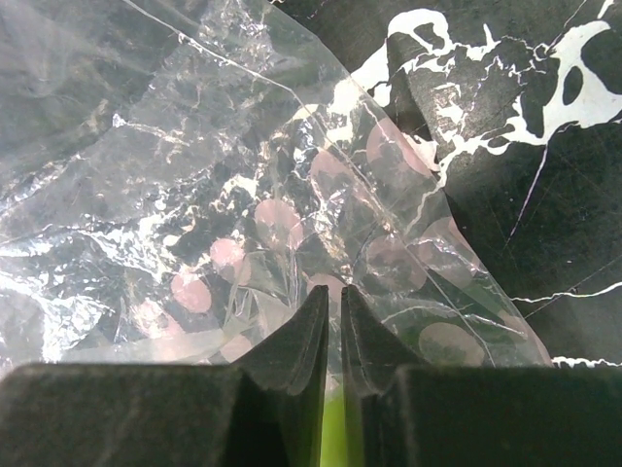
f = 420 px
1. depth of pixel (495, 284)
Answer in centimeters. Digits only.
14.7
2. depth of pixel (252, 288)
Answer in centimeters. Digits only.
18.9
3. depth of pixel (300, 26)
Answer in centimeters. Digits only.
15.4
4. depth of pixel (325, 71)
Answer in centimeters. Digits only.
15.2
